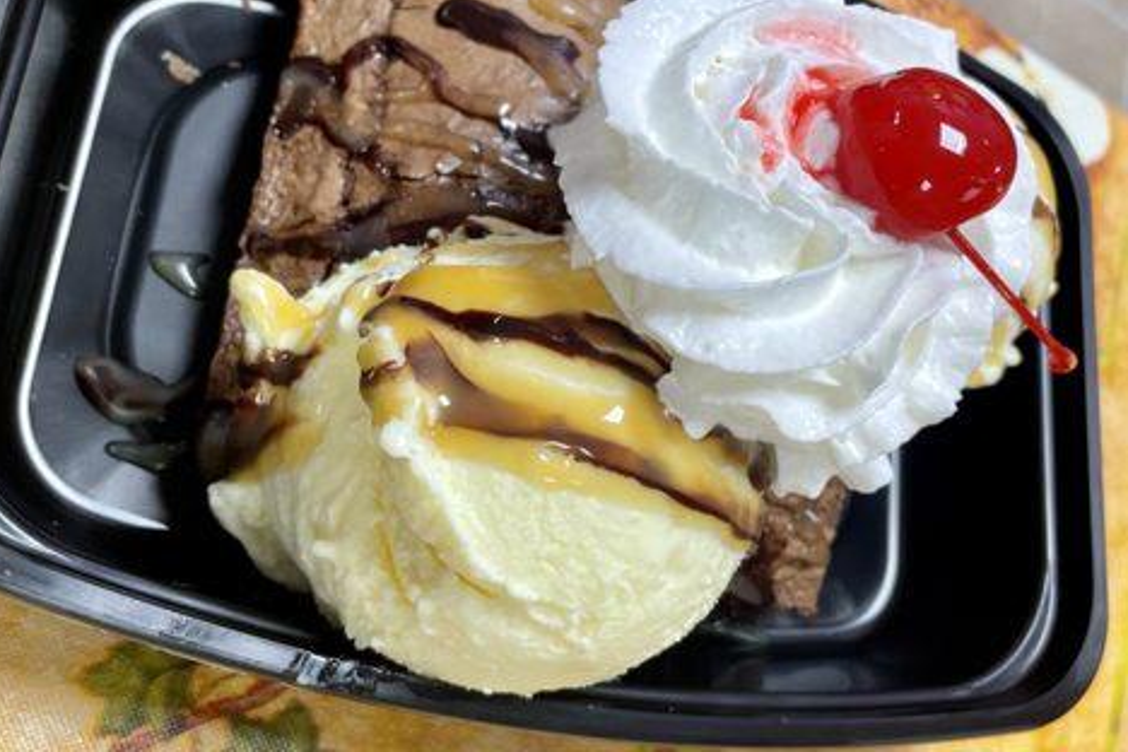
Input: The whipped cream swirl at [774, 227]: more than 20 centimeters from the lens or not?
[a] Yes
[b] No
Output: a
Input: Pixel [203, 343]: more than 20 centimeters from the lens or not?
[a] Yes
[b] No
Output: a
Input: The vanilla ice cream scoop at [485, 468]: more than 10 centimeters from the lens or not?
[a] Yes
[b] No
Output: a
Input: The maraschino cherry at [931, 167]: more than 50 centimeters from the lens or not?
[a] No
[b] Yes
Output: a
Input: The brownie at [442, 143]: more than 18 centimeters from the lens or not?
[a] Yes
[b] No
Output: a
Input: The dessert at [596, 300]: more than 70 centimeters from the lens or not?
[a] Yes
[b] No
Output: b
